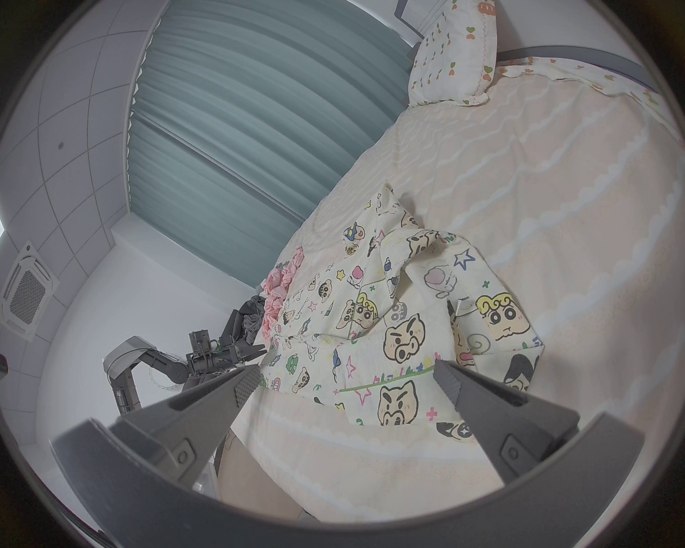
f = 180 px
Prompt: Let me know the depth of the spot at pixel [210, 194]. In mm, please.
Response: approx. 1557 mm

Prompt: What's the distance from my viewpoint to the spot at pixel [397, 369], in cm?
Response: approx. 14.5 cm

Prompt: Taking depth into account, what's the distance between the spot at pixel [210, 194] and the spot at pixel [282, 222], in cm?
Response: approx. 83.6 cm

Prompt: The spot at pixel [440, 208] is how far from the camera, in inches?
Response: approx. 9.5 in

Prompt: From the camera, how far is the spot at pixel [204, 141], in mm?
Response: approx. 1184 mm

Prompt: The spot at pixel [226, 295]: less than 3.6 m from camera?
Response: yes

